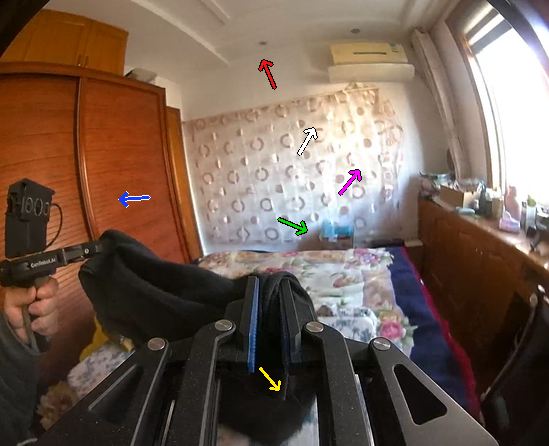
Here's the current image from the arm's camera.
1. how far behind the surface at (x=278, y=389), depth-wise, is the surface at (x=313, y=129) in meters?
1.85 m
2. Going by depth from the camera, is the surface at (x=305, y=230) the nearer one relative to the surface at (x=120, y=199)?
No
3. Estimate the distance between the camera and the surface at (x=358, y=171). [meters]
1.93 m
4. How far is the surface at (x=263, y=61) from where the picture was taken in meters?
1.87 m
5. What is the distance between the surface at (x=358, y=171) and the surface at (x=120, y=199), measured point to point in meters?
1.92 m
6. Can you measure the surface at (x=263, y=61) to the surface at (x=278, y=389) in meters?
2.54 m
